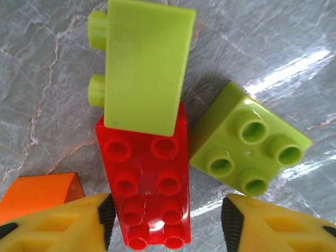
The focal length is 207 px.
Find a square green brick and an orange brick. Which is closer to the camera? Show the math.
Square green brick: at (246, 144), depth ≈ 7.1 cm
Orange brick: at (36, 192), depth ≈ 9.6 cm
Compare the depths: 7.1 < 9.6
Closer to the camera: square green brick
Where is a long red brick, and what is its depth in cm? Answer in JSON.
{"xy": [150, 174], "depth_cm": 7.6}
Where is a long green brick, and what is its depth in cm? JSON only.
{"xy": [144, 62], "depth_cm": 4.9}
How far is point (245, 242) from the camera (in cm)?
6.8
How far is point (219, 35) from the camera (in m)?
0.074
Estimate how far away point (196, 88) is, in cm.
8.3
